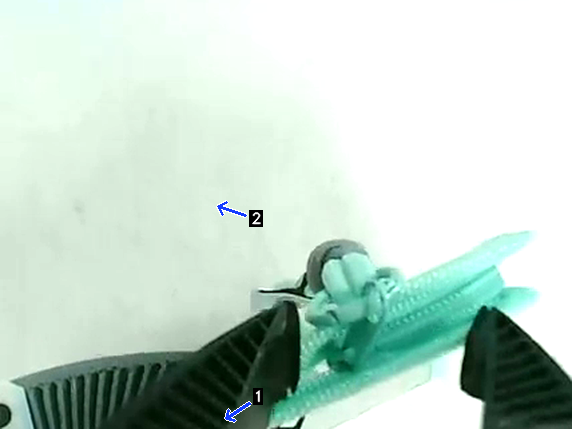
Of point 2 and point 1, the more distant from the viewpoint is point 2.
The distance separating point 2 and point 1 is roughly 253 millimetres.
